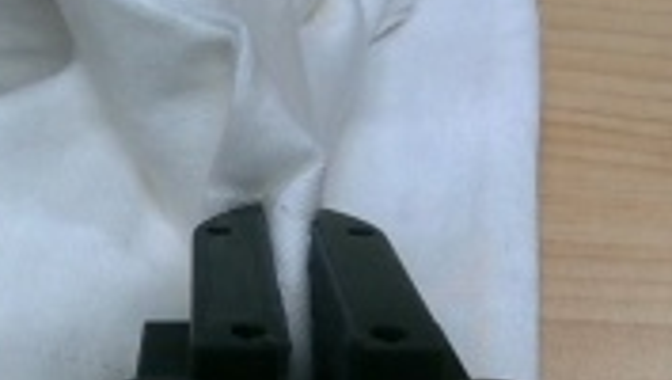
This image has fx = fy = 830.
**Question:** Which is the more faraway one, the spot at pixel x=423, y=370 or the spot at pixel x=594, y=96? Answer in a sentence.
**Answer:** Comparing how far the spot at pixel x=423, y=370 and the spot at pixel x=594, y=96 are from the camera, the farther is the spot at pixel x=594, y=96.

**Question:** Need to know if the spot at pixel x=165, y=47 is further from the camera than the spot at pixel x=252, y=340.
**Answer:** yep

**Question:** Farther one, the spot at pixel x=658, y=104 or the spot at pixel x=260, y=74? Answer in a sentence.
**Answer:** Of the two, the spot at pixel x=658, y=104 and the spot at pixel x=260, y=74, the farther is the spot at pixel x=658, y=104.

